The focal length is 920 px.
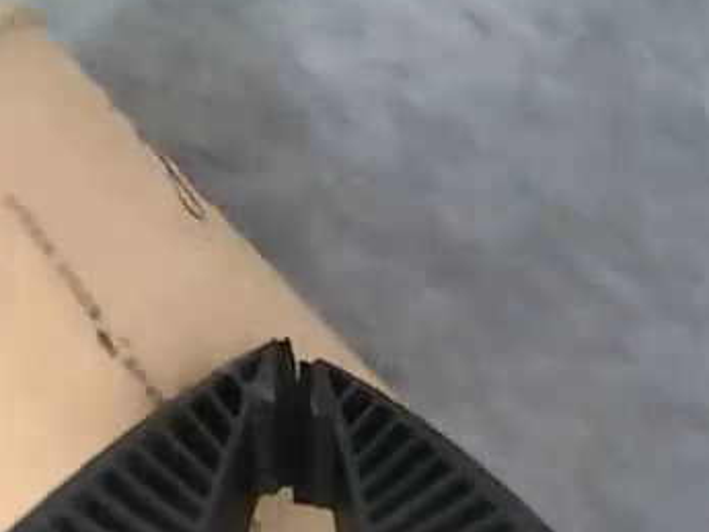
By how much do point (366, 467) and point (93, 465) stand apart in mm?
31

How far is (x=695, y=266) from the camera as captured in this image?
180mm

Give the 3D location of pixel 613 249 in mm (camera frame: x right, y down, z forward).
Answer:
(50, -3, 177)

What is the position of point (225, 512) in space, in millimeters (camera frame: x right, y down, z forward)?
(-14, 28, 105)

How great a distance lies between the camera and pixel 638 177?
17.9 cm

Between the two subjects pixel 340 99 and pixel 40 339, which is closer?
pixel 40 339

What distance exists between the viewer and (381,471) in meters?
0.11

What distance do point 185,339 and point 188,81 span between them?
0.180ft

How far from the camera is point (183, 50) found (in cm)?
16.7

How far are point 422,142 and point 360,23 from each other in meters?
0.03

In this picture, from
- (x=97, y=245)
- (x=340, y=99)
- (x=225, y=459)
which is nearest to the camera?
(x=225, y=459)

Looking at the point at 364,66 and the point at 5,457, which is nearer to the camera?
the point at 5,457

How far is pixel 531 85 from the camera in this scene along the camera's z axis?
0.18 meters

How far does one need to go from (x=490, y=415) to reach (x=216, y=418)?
2.81 inches

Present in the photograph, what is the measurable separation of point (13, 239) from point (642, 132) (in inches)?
4.62

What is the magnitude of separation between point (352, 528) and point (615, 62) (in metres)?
0.12

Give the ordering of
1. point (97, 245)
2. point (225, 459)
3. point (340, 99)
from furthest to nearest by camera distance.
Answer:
point (340, 99) > point (97, 245) > point (225, 459)

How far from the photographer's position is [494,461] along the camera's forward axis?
173 millimetres

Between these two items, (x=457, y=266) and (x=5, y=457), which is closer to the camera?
(x=5, y=457)

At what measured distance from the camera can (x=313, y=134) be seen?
17.0 centimetres

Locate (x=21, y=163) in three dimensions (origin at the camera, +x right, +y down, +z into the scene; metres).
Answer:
(-0.045, -0.014, 0.126)

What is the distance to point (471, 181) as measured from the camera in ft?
0.57

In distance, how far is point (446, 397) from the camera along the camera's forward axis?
0.17 metres
